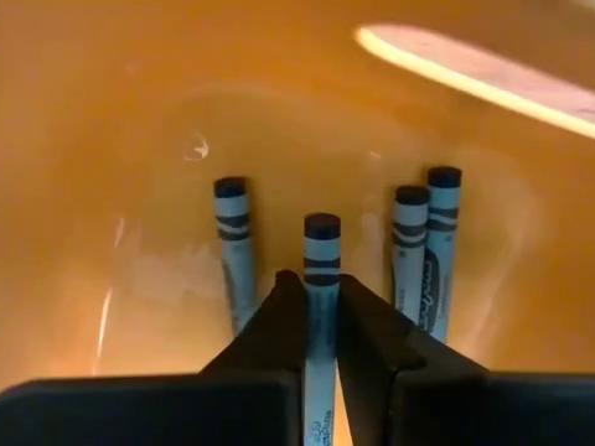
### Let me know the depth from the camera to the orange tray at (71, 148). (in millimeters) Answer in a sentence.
The orange tray at (71, 148) has a depth from the camera of 98 mm.

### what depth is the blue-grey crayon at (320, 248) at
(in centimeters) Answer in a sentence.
In this image, the depth of the blue-grey crayon at (320, 248) is roughly 9.5 cm.

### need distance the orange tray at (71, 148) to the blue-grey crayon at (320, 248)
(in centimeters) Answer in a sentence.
The actual distance between the orange tray at (71, 148) and the blue-grey crayon at (320, 248) is close to 6.6 cm.

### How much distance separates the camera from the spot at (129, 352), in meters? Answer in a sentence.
From the lens, the spot at (129, 352) is about 0.117 m away.

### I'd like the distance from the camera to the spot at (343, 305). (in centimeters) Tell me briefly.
The spot at (343, 305) is at a depth of 8.7 cm.

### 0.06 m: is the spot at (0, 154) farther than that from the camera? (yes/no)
Yes.

